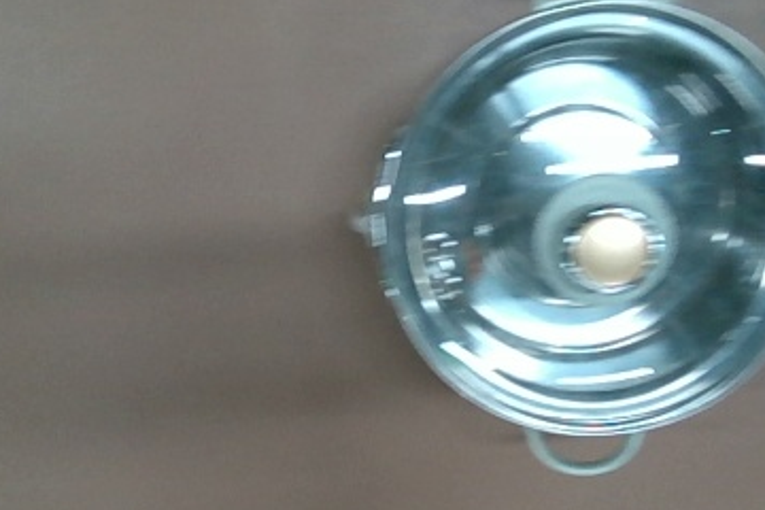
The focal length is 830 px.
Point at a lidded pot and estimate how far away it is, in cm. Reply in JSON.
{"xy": [604, 260], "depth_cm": 39.7}
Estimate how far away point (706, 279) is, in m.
0.509
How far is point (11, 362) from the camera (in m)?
0.633
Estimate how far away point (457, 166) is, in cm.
50.3
